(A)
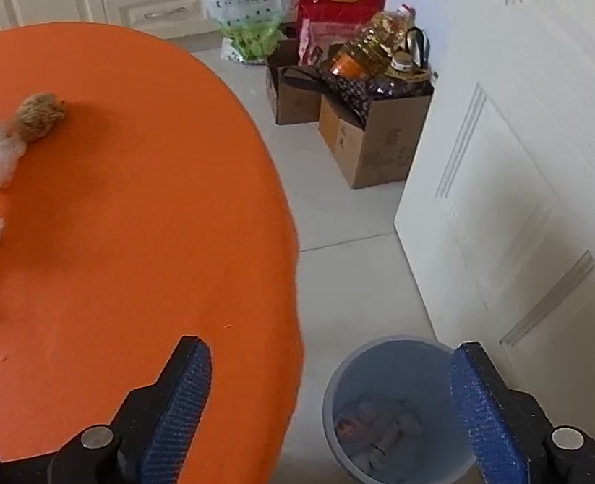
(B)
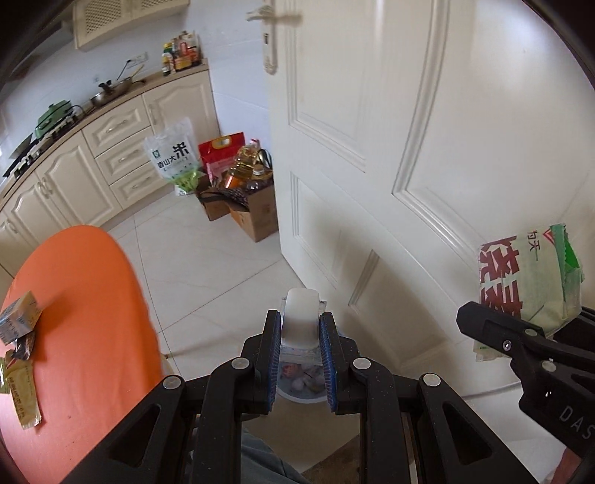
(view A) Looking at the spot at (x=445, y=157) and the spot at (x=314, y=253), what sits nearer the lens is the spot at (x=445, y=157).
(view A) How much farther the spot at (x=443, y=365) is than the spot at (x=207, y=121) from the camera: 42.2 centimeters.
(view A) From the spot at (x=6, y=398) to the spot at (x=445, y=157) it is 77.7 centimeters.
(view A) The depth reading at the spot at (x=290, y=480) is 79.6 centimeters.
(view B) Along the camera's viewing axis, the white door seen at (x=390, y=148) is 30.8 centimeters out.
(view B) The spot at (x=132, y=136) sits 93.4 centimeters from the camera.
